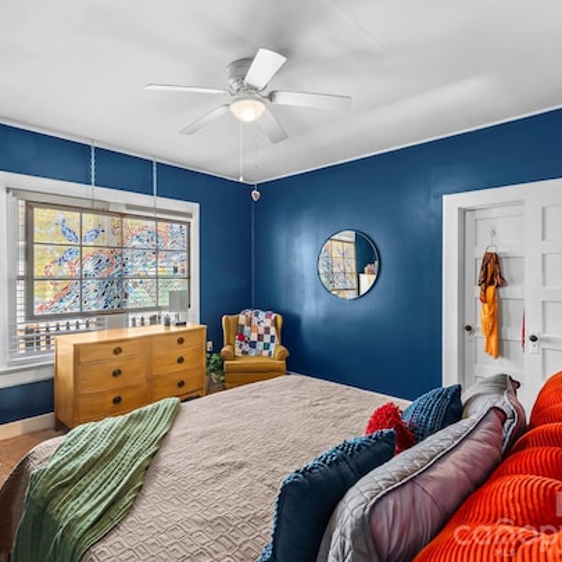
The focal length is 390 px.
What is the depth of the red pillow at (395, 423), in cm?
126.2
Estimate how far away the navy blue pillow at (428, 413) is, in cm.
138.3
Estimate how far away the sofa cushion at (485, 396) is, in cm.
141.4
